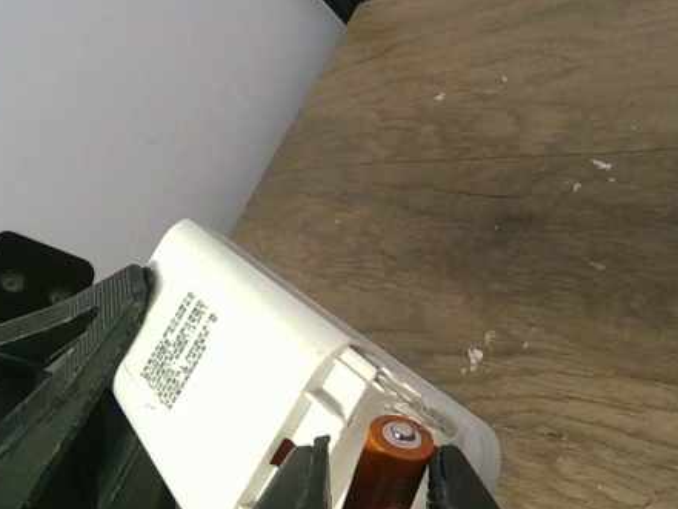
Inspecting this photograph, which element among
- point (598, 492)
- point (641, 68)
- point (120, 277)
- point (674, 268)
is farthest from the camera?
point (641, 68)

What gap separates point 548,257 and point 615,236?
0.133ft

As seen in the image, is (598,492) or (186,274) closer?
(186,274)

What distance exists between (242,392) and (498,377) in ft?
0.754

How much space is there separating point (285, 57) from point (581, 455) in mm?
597

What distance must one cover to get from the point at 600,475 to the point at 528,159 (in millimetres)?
214

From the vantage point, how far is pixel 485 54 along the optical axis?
493 millimetres

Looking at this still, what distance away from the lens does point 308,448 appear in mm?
90

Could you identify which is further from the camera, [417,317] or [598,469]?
[417,317]

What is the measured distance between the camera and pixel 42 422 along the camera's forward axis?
0.164m

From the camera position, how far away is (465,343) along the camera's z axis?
0.356 m

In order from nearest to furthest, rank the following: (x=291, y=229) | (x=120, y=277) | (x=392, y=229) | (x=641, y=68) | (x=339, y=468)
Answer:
(x=339, y=468) < (x=120, y=277) < (x=641, y=68) < (x=392, y=229) < (x=291, y=229)

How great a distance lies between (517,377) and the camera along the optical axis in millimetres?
319

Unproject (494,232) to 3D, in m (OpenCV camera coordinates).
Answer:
(0.101, -0.014, 0.385)

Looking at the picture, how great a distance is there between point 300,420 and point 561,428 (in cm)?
21.3

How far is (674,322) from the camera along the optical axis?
0.905 feet

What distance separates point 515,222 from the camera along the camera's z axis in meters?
0.377

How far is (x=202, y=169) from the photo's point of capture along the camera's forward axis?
2.234ft

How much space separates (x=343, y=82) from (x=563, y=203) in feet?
1.129

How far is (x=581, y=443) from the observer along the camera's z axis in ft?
0.909

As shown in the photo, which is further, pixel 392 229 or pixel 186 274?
pixel 392 229

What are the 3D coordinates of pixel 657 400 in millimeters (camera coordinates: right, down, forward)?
(147, 68, 263)

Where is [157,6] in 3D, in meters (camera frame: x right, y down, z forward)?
(-0.184, -0.253, 0.635)
